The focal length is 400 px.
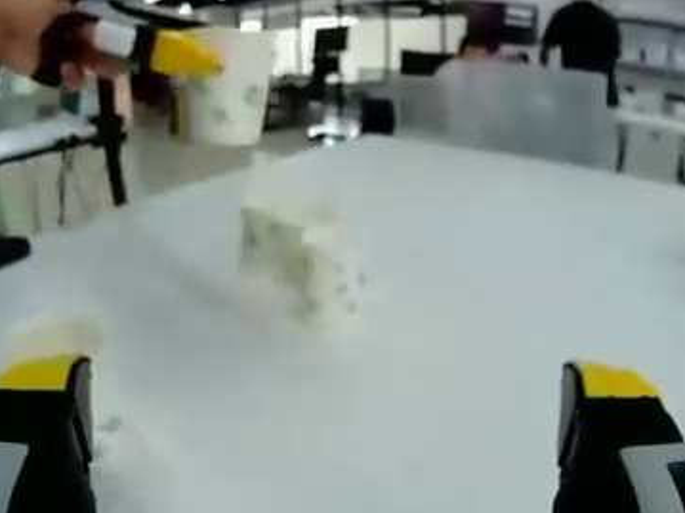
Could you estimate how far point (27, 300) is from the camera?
0.369 metres

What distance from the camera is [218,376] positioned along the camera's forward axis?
30.8 centimetres

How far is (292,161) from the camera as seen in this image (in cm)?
95.1

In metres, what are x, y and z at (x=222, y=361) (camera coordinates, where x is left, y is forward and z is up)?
(0.100, 0.326, -0.092)

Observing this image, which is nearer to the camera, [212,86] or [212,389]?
[212,86]

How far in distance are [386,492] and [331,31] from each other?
4.955 meters

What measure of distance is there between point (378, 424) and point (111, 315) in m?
0.285

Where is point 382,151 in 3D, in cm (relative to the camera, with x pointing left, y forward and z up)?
(-10.9, 104.9, 27.8)

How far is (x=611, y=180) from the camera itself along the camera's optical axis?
31.57 inches

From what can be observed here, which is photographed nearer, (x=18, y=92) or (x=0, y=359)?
(x=0, y=359)

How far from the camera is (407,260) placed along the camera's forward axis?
493 millimetres

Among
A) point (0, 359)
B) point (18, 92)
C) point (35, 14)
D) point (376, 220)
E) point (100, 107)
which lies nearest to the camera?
point (35, 14)

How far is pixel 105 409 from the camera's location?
10.16 inches

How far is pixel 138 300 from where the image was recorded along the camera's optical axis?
0.400 metres

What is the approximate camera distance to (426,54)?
4719 millimetres

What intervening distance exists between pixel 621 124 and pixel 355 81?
3.874 m

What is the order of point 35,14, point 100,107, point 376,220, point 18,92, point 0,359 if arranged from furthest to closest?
point 18,92
point 100,107
point 376,220
point 0,359
point 35,14

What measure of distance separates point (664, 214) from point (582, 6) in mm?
1925

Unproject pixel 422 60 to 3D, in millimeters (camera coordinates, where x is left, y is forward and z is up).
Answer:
(-1085, 4762, 2529)

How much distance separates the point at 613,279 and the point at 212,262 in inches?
19.68

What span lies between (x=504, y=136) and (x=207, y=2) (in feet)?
17.911

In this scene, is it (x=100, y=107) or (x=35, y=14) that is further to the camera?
(x=100, y=107)

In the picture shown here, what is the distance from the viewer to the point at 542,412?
264 millimetres
